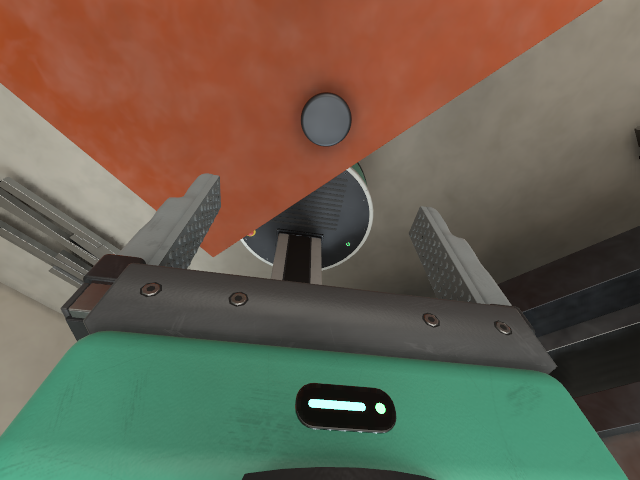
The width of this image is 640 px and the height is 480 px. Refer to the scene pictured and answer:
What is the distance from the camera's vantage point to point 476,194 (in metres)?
1.401

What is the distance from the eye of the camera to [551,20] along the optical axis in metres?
0.278

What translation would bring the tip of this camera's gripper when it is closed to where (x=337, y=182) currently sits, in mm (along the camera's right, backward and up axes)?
(65, -905, 195)

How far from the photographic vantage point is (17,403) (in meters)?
1.548

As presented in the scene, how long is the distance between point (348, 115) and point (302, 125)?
51 mm

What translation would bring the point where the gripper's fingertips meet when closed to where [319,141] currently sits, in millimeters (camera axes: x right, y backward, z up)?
(-1, -160, 92)

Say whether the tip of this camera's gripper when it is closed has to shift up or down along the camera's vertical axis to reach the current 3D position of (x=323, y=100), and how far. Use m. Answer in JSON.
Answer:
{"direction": "up", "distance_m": 0.126}

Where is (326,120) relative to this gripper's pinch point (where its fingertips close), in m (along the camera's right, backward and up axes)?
(0.007, -0.147, 0.110)

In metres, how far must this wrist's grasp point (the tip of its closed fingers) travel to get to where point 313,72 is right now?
0.210

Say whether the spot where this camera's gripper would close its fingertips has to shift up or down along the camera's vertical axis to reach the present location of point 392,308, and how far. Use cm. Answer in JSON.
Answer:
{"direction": "down", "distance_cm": 3.8}

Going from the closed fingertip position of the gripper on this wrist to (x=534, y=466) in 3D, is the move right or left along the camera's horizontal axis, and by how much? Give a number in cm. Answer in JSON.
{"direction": "right", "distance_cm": 3.8}

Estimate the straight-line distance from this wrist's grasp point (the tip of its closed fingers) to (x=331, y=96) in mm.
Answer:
186

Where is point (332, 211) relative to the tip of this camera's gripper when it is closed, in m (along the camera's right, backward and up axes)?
(0.049, -0.977, 0.094)

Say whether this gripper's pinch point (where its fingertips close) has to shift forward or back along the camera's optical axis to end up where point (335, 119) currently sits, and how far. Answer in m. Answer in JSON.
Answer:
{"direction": "forward", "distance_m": 0.146}

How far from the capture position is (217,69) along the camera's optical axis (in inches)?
11.84

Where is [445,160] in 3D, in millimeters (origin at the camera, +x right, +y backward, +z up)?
(567, -1300, 359)

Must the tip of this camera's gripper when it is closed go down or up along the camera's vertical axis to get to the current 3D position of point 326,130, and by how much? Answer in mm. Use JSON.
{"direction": "up", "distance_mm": 101}

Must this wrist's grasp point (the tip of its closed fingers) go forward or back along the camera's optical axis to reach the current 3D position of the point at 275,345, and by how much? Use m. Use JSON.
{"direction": "back", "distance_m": 0.099}

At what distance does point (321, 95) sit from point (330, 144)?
0.051 m

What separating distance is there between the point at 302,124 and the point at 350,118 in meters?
0.052
